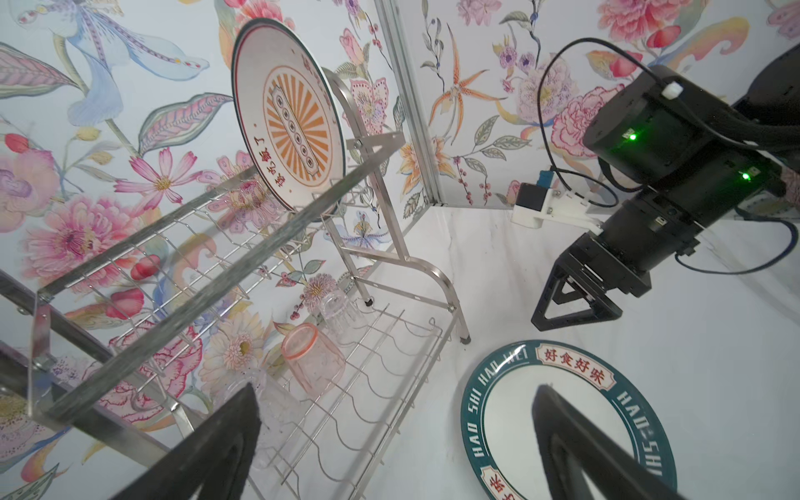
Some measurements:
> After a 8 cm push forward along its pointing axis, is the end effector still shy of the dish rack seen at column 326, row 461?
Yes
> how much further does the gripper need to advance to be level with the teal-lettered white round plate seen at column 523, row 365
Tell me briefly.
Around 20.9 cm forward.
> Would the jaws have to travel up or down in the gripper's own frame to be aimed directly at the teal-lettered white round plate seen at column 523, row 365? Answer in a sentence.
In the end effector's frame, pointing straight at the teal-lettered white round plate seen at column 523, row 365 requires the gripper to move down.
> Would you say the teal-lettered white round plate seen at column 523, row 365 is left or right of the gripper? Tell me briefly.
right
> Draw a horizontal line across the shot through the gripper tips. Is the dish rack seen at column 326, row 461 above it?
No.
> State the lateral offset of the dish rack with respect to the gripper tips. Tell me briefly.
Roughly 9.4 cm to the left for the dish rack.
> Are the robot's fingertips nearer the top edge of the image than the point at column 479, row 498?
Yes.
